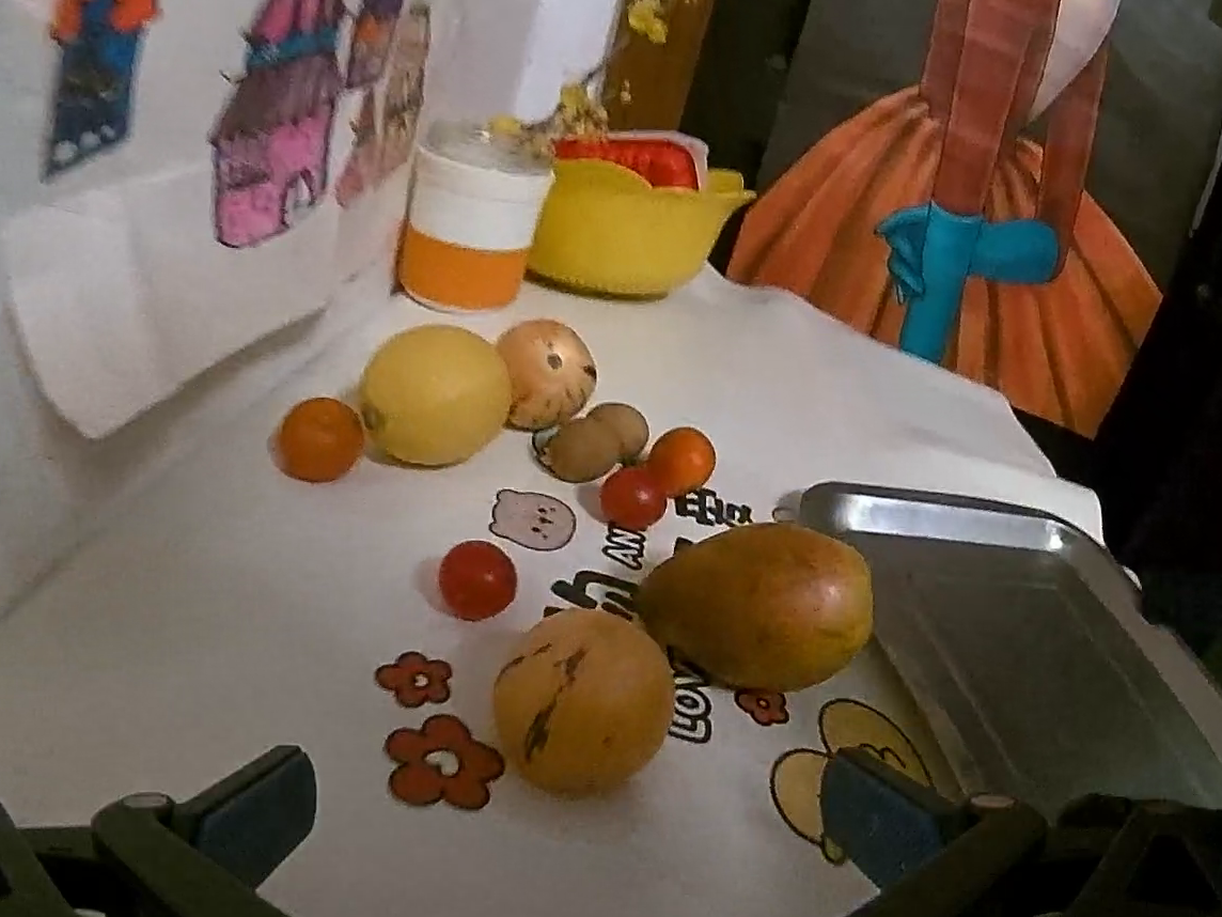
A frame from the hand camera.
[request] vertically in the picture, does the yellow bowl @ column 611, row 232 go down or up to reach the spotted round fruit @ column 588, row 686?
[reply] down
[request] Toward which side of the frame must the orange-and-white cup be moved to get to the metal tray @ column 1044, row 686? Say left or right.
[reply] right
[request] With the metal tray @ column 1044, row 686 as the fixed target, is the yellow bowl @ column 611, row 232 moved down or up in the image?
[reply] down
[request] Which way across the photo must the metal tray @ column 1044, row 686 be dragged so that it reaches the yellow bowl @ column 611, row 232? Answer right or left.
[reply] left
[request] When the metal tray @ column 1044, row 686 is moved to the spotted round fruit @ column 588, row 686, does it go right or left in the photo?
[reply] left
[request] The lemon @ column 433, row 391 doesn't move. Which way, right or left, does the metal tray @ column 1044, row 686 need to travel in the image to reach it?
[reply] left
